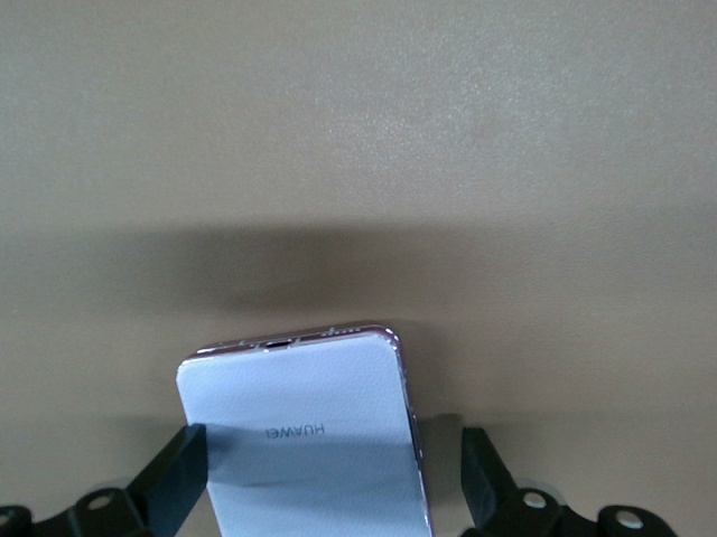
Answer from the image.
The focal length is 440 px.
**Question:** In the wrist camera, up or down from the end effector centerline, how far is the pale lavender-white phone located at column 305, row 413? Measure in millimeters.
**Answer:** 20 mm up

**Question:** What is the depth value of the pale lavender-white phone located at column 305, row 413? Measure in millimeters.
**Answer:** ~138 mm

